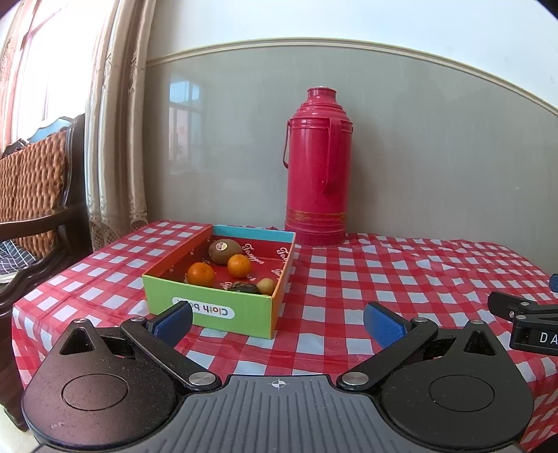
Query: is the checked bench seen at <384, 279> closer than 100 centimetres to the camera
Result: Yep
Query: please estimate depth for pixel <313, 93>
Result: 52.9 centimetres
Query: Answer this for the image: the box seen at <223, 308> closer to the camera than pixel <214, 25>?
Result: Yep
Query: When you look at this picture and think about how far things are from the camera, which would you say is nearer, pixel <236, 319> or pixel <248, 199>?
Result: Pixel <236, 319>
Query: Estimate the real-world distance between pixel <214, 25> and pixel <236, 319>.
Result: 85.8 centimetres
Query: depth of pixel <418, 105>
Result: 58.9 centimetres
